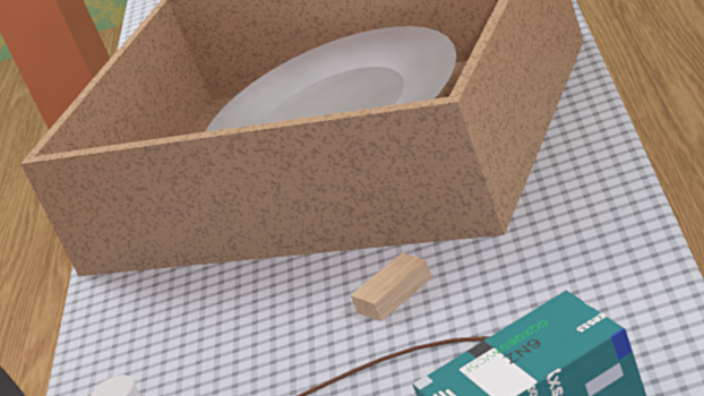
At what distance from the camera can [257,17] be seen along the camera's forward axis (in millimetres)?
1512

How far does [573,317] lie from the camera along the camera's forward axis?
948mm

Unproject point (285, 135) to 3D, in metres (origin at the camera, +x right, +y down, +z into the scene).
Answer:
(-0.051, -0.048, 1.208)

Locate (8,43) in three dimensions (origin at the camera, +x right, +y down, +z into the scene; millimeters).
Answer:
(-613, -276, 2783)

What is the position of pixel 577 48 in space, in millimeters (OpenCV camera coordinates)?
(201, -134, 1407)

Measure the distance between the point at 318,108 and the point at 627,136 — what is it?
0.28 metres

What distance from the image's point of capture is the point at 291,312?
1206 millimetres

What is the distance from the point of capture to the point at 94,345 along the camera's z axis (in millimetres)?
1264

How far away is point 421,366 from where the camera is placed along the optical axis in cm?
109.2

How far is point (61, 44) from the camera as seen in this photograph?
9.151 ft

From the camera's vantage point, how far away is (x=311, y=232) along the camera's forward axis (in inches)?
49.50

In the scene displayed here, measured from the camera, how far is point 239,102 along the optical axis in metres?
1.45

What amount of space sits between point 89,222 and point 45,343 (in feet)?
5.01

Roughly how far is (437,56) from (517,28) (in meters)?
0.11

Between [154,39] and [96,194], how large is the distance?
9.79 inches

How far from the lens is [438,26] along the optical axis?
1454 mm
